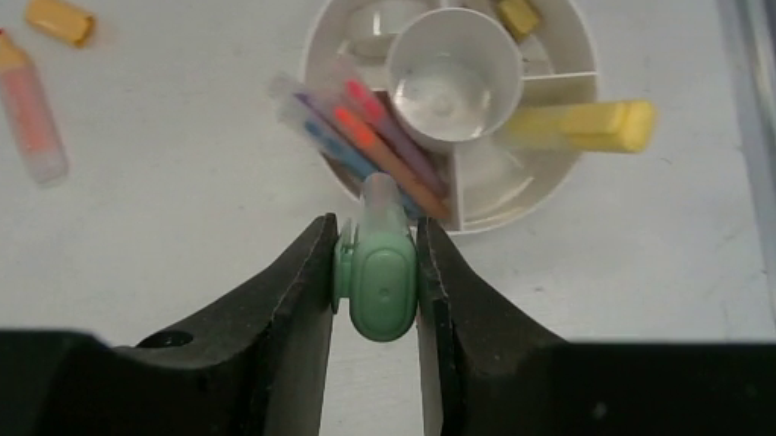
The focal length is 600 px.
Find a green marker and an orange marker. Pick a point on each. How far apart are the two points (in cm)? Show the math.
Green marker: pixel (374, 272), depth ≈ 12.5 cm
Orange marker: pixel (12, 67), depth ≈ 37.9 cm
Offset in the image plane ≈ 26.0 cm
Depth offset = 37.9 - 12.5 = 25.4 cm
Total distance = √(offset in the image plane² + depth offset²) = √(26.0² + 25.4²) = 36.3 cm
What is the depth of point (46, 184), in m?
0.387
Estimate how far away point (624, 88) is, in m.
0.389
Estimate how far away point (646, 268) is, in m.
0.383
